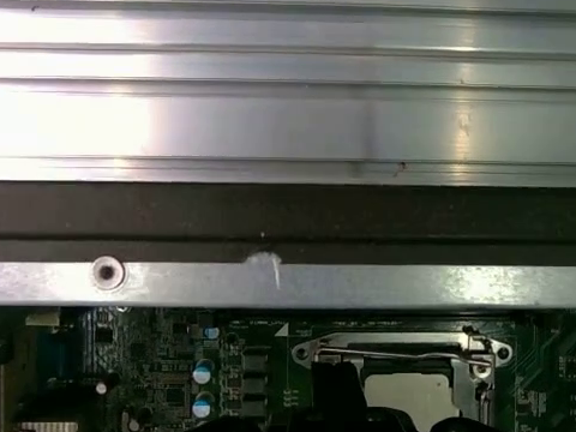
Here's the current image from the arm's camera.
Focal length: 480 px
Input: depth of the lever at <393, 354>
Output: 0.216 meters
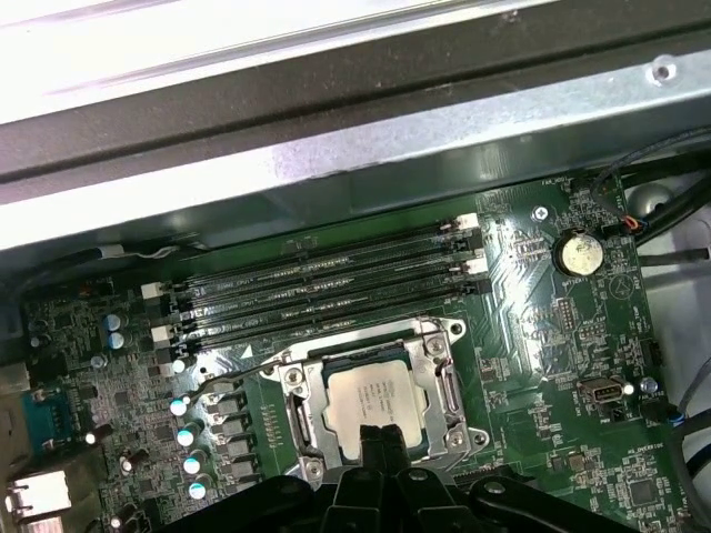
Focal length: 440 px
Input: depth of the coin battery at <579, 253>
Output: 0.209 meters
